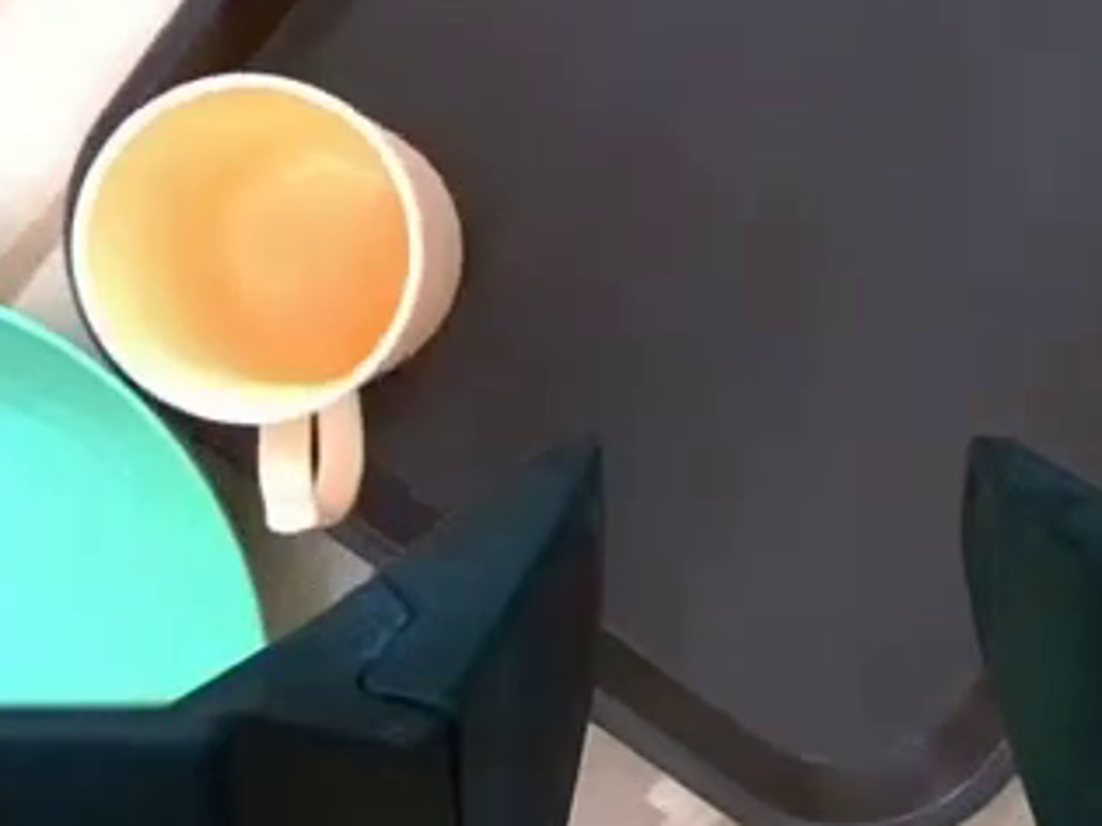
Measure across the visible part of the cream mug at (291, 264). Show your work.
Real size ≈ 8.8 cm
Endpoints: (155, 395), (413, 148)
Apparent size = √((413 - 155)² + (395 - 148)²) = 357 px
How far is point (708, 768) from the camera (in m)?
0.361
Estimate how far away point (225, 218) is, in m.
0.343
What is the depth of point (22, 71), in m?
0.366
